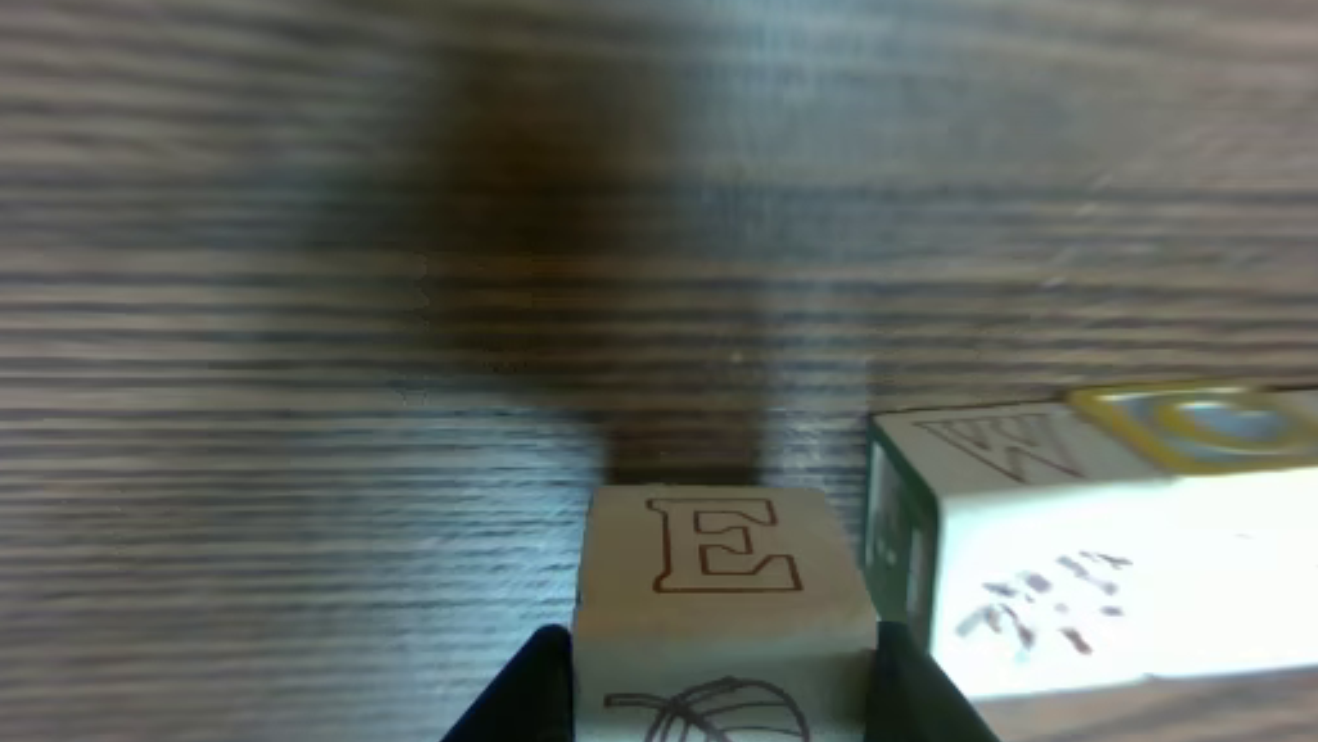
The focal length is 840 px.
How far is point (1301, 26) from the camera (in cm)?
11.2
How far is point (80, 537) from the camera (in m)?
0.12
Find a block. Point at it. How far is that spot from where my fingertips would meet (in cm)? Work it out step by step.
Where the fingertips would meet: at (696, 672), depth ≈ 9.5 cm
Block: at (728, 620), depth ≈ 8.4 cm
Forward = object depth − fingertip depth = 8.4 − 9.5 = -1.1 cm
Right of the fingertips ≈ 0.3 cm
Down from the fingertips ≈ -0.9 cm
Distance = √(forward² + right² + down²) = √((-1.1)² + 0.3² + (-0.9)²) = 1.5 cm
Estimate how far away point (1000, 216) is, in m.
0.12
